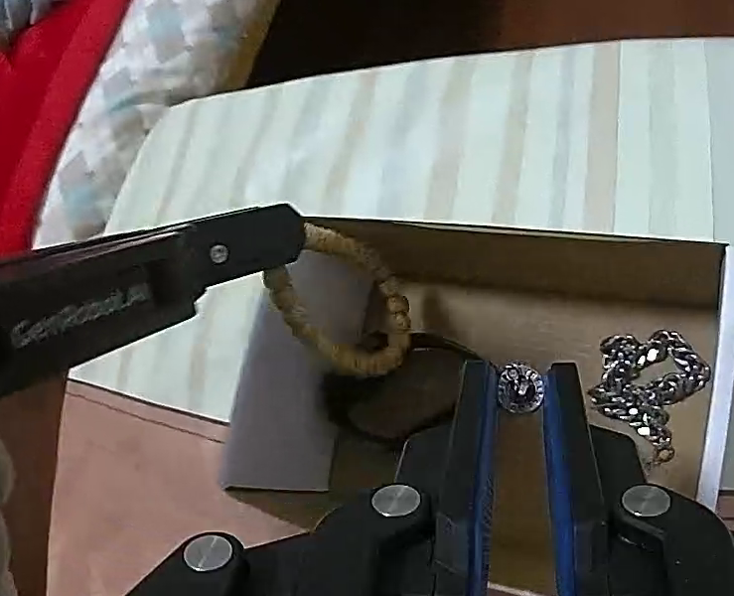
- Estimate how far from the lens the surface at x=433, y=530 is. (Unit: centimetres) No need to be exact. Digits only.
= 8
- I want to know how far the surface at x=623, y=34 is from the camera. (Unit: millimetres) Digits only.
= 774
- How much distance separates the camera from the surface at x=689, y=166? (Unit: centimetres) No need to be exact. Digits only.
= 24
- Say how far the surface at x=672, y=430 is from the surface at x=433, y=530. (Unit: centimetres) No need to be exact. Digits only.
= 18
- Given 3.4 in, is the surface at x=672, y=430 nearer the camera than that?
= no
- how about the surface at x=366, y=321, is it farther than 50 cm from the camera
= no
